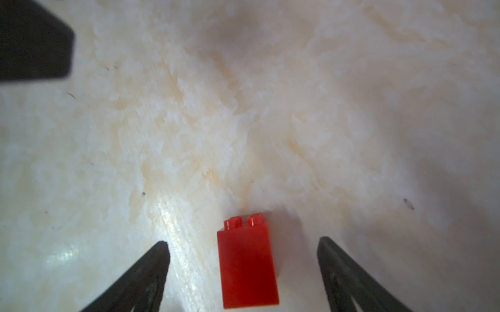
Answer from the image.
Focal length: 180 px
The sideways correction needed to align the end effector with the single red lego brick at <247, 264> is 0.2 cm to the right.
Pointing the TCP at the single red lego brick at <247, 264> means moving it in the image down.
